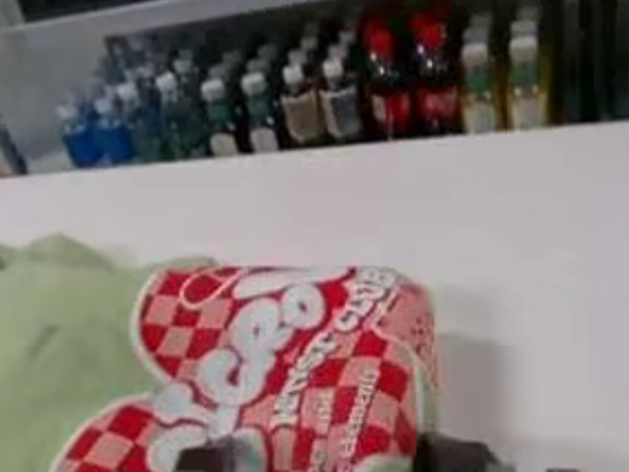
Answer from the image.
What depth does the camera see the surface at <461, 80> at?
113.3 centimeters
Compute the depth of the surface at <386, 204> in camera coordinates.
37.0 centimeters
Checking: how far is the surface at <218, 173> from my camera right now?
43.8 centimeters
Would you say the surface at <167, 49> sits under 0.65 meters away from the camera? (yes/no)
no
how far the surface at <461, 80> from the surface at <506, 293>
89.6 centimeters
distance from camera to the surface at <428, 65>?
112.2 centimeters
